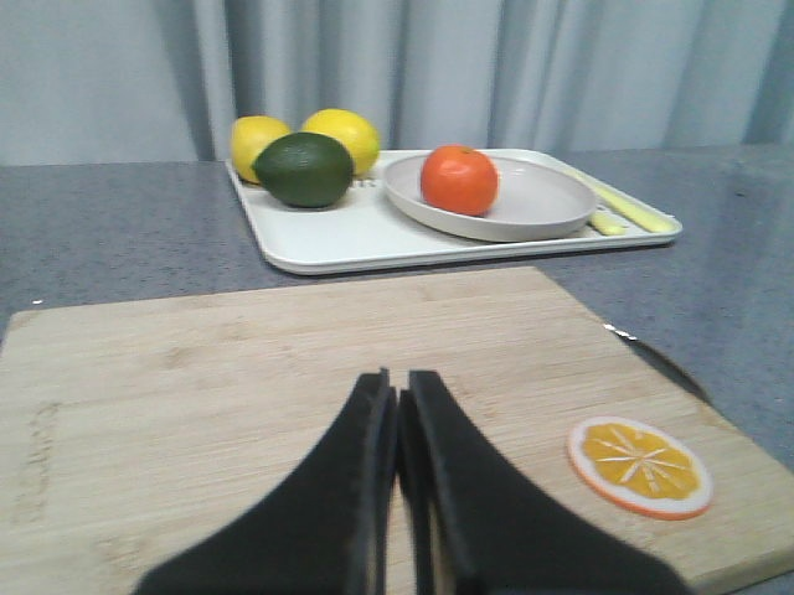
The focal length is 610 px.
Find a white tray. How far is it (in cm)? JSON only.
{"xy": [323, 236], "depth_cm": 49.6}
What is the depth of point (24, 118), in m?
0.58
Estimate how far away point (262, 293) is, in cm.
37.6
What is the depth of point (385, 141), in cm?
73.0
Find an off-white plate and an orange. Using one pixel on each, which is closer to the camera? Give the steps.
Off-white plate: pixel (546, 206), depth ≈ 60.6 cm
Orange: pixel (460, 179), depth ≈ 51.6 cm
Compare the depths: 51.6 < 60.6
Answer: orange
